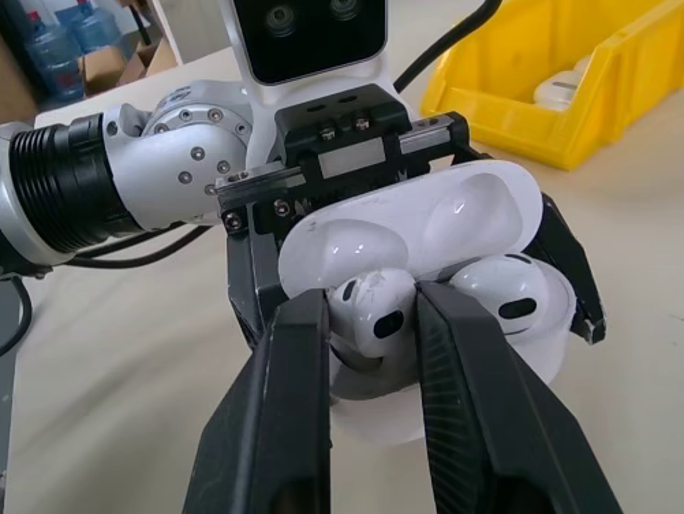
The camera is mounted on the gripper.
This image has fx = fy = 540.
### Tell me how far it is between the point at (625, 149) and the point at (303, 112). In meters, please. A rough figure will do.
0.30 m

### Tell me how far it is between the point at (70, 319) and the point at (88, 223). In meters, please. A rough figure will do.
0.14 m

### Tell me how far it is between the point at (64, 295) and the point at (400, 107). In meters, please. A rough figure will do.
0.30 m

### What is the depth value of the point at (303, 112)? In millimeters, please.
166 mm

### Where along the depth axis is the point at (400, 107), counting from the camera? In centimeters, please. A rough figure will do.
16 cm

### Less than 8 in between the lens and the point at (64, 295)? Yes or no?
no

